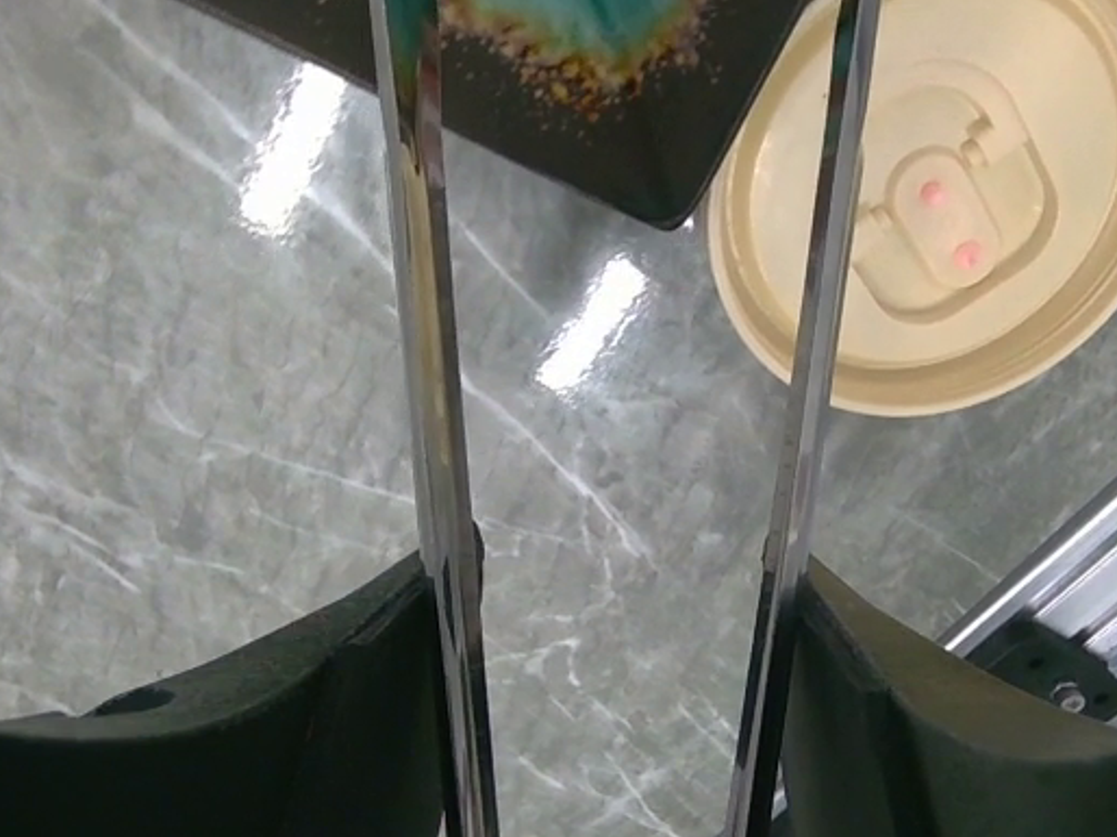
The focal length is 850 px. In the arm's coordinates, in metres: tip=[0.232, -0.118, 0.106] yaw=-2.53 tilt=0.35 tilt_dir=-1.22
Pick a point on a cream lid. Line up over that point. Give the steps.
Cream lid: at (952, 161)
Spot straight below the gripper: (604, 327)
Gap right in the picture ≈ 0.088 m
Gap up in the picture ≈ 0.045 m
Picture right, in the arm's axes = (cos(yaw), sin(yaw)) = (cos(-2.53), sin(-2.53)) = (-0.819, -0.574)
Picture up, in the arm's axes = (-sin(yaw), cos(yaw)) = (0.574, -0.819)
Move = gap right · picture right + gap up · picture up = 0.088 · (-0.819, -0.574) + 0.045 · (0.574, -0.819) = (-0.046, -0.087) m
New position = tip + move = (0.232, -0.118) + (-0.046, -0.087) = (0.186, -0.205) m
Length of the move = √((-0.046)² + (-0.087)²) = 0.098 m
Lined up before the move (within 0.02 m)? 0.098 ≥ 0.02, so no
